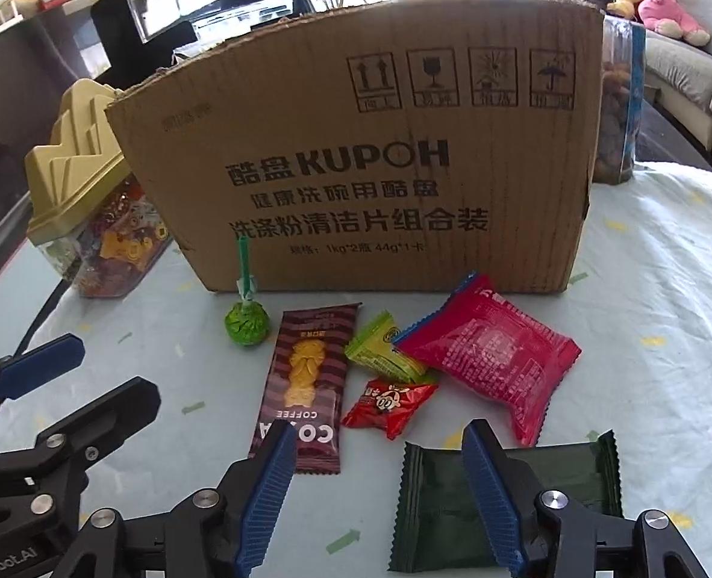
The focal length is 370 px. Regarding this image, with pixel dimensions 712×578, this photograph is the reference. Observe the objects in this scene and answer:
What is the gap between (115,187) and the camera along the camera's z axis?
264 mm

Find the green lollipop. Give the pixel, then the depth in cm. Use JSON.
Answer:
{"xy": [247, 325], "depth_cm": 19.9}

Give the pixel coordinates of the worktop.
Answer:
[706,394]

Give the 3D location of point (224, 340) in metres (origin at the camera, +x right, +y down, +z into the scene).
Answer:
(-0.082, 0.031, 0.219)

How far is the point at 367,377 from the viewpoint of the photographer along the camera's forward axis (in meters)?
0.178

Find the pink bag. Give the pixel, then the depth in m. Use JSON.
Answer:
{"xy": [489, 349], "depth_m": 0.141}

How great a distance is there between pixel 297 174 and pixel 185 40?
1.609m

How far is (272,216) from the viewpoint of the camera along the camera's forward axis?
0.185 m

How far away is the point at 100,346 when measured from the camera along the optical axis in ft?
0.827

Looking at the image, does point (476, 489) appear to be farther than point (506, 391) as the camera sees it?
No

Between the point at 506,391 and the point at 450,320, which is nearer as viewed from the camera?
the point at 506,391

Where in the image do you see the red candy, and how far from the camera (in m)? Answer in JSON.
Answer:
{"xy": [390, 403], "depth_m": 0.144}

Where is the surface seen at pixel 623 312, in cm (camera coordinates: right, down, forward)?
(14.6, 0.9, 16.5)

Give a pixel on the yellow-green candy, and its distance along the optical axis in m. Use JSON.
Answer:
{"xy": [384, 346], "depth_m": 0.172}

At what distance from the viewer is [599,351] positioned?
155 millimetres

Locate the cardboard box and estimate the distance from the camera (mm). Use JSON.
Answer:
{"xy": [374, 165], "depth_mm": 151}

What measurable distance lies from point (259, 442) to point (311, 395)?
3.4 centimetres

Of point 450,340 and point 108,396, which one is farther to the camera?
point 450,340

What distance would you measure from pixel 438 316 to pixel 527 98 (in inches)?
4.06

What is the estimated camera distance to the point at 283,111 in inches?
5.45

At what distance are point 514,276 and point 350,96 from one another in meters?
0.119

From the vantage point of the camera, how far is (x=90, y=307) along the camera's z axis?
0.971ft

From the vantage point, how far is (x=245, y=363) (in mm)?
203
